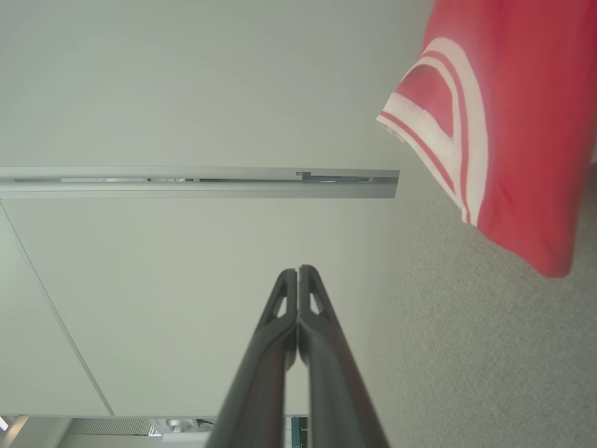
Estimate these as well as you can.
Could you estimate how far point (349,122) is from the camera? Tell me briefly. The range from the camera to point (349,122) is 68 cm.
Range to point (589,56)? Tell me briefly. The camera sees point (589,56) at a depth of 11 cm.
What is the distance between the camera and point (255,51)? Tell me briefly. From the lens, point (255,51) is about 63 cm away.
